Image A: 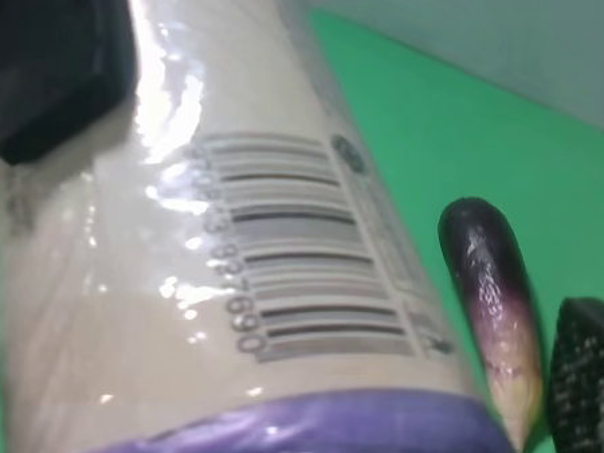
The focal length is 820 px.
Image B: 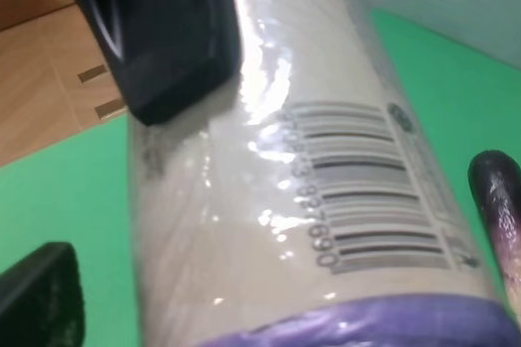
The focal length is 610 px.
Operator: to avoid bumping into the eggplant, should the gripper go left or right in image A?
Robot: left
